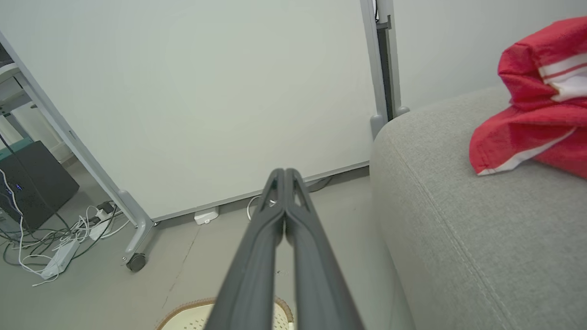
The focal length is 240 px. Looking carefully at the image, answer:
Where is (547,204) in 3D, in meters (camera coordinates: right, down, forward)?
(0.229, 0.036, 0.205)

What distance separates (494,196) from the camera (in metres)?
0.24

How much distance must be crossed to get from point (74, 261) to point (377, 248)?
1297 millimetres

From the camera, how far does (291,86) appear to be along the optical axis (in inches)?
26.96

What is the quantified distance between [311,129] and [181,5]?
1.589 ft

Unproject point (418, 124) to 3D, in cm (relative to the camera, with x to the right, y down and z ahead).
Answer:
(21.3, -6.9, 40.6)

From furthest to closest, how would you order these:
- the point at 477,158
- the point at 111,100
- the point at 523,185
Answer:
the point at 111,100
the point at 477,158
the point at 523,185

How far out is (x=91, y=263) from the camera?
3.140 feet

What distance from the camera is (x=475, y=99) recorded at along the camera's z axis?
40.0cm

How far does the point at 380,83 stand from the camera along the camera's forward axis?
27.09 inches

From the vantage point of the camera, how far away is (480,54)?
25.35 inches

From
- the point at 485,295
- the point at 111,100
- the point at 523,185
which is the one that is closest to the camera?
the point at 485,295

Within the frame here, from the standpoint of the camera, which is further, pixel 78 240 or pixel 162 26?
pixel 78 240

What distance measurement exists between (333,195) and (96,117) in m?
0.83

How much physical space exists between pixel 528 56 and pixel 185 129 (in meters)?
0.78

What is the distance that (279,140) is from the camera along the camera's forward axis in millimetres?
775

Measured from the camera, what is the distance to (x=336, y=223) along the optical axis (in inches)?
29.22

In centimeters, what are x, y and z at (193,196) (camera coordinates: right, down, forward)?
(-38.6, 12.0, 89.1)

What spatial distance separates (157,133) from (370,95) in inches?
26.90

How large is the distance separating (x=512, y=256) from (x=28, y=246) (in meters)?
2.06

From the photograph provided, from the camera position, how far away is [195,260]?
2.602 ft

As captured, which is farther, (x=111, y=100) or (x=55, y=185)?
(x=55, y=185)

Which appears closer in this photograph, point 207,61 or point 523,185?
point 523,185
